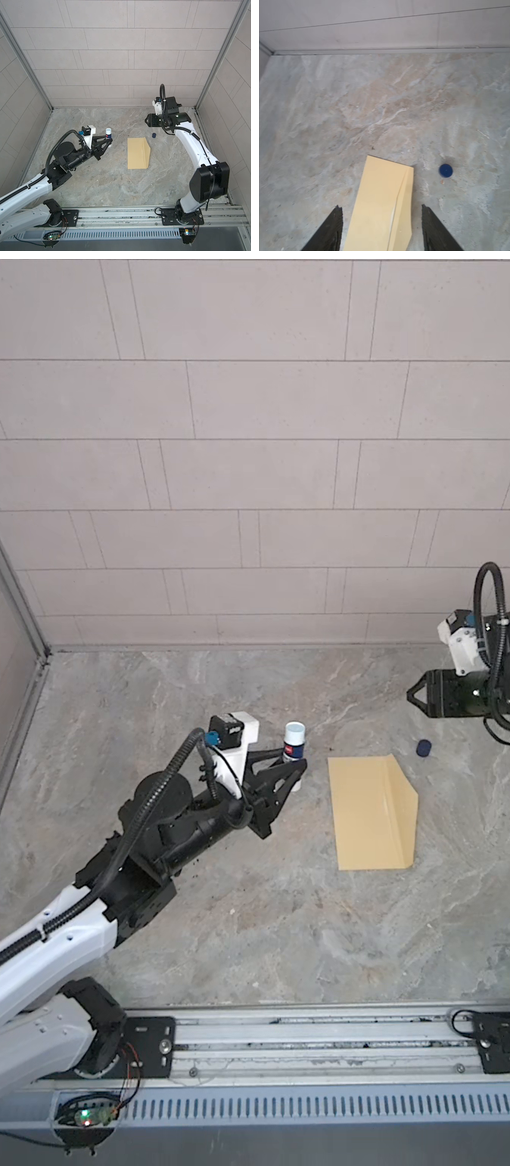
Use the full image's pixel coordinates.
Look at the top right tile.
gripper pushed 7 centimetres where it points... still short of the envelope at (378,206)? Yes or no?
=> yes
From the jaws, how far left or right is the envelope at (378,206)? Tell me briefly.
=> For the envelope at (378,206): 0.3 centimetres to the left.
